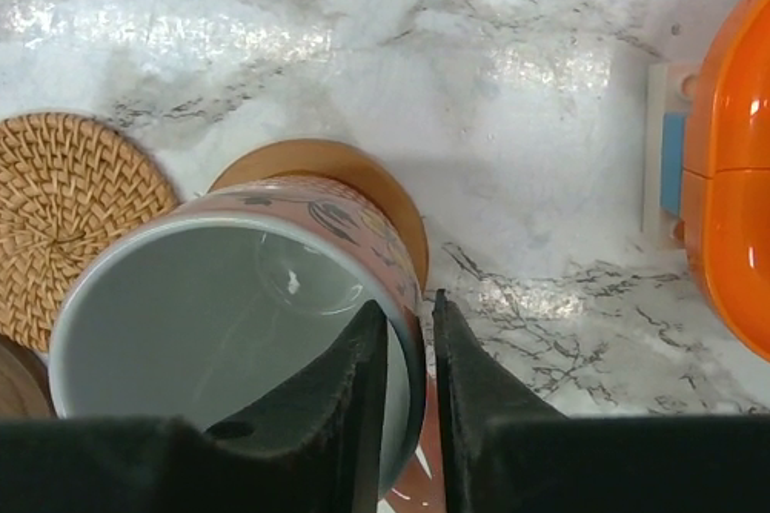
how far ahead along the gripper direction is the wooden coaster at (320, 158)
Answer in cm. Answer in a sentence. For the fingertips to be even with the wooden coaster at (320, 158), the arm must advance 8.2 cm.
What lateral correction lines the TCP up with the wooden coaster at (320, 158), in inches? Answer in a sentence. The lateral shift required before the jaws line up with the wooden coaster at (320, 158) is 1.4 in to the left.
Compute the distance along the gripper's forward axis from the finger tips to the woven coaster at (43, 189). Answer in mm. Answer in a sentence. Measured along the approach axis, the fingertips are short of the woven coaster at (43, 189) by 78 mm.
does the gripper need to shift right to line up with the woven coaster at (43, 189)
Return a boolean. False
